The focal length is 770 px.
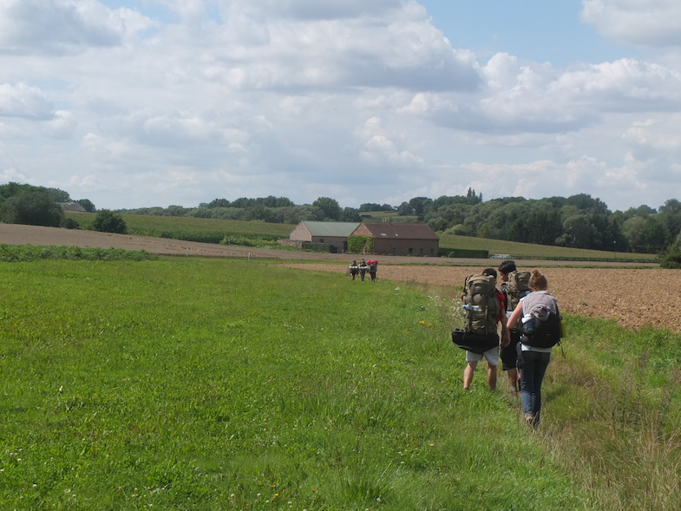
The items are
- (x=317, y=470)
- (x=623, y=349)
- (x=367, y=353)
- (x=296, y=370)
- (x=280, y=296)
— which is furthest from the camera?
(x=280, y=296)

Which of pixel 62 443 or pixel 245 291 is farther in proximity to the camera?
pixel 245 291

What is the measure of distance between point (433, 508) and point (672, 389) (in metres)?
6.15

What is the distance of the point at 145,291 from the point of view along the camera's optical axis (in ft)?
79.6

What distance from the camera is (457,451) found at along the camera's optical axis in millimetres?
8235

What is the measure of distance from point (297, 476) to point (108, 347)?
279 inches

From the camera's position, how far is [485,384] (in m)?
12.4

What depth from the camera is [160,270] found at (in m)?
36.9

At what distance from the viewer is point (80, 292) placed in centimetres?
2200

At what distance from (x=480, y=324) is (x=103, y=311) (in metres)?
9.96

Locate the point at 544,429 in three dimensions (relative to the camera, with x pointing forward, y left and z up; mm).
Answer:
(9910, -2629, -2242)

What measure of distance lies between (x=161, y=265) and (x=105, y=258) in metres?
5.39

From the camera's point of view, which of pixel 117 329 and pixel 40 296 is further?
pixel 40 296

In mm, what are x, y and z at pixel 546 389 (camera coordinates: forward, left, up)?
(12667, -3385, -2205)

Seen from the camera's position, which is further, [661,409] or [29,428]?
[661,409]

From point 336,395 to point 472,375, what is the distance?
8.27ft

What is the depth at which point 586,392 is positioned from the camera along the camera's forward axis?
12.1m

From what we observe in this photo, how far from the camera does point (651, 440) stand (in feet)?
29.9

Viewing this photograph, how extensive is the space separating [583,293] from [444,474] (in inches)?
1271

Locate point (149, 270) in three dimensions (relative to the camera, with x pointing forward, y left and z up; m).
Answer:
(36.36, 9.11, -0.71)

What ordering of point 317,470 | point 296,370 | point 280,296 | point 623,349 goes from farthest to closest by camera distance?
point 280,296 > point 623,349 > point 296,370 > point 317,470

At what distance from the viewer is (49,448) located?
719 centimetres

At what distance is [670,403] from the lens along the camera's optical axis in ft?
38.3
